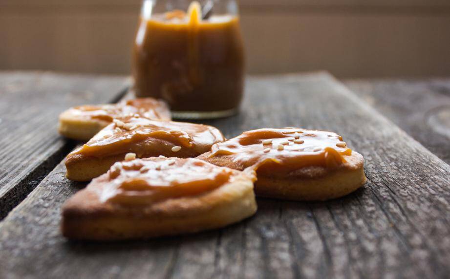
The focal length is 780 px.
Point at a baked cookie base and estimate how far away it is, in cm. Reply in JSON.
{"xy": [158, 214], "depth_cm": 28.3}
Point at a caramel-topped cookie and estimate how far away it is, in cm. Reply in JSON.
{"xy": [158, 200], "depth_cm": 28.8}
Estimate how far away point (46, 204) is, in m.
0.313
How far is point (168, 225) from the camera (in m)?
0.284
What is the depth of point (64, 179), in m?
0.342
